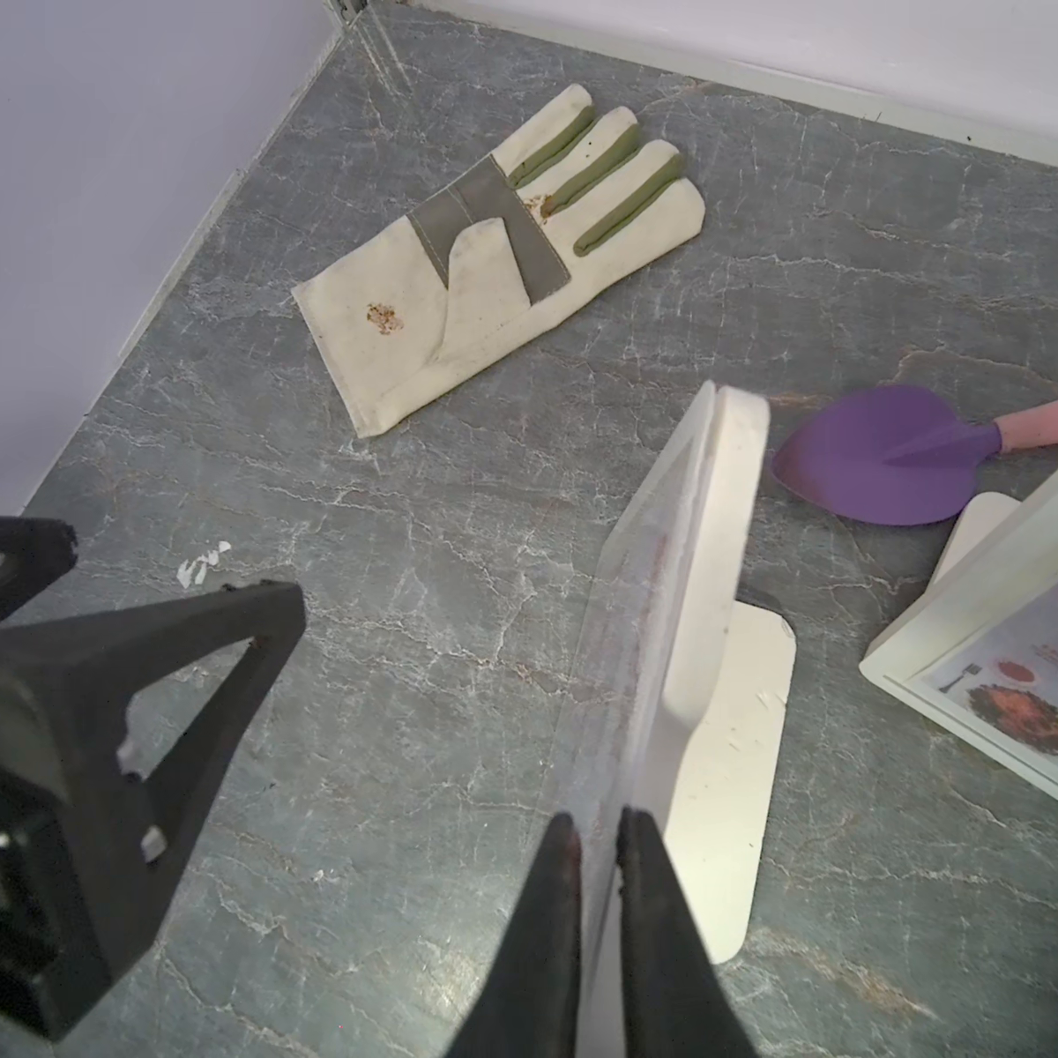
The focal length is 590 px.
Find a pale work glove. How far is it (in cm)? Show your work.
Pixel: (575, 204)
Edge pixels: (324, 361), (662, 141)
Size in pixels = √((662 - 324)² + (361 - 141)²) = 403 px
Actual size ≈ 25.3 cm
Depth = focal length · actual size / size in pixels = 590 · 25.3 / 403 = 37.0 cm
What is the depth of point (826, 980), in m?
0.26
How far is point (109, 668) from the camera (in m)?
0.10
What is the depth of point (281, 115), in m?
0.49
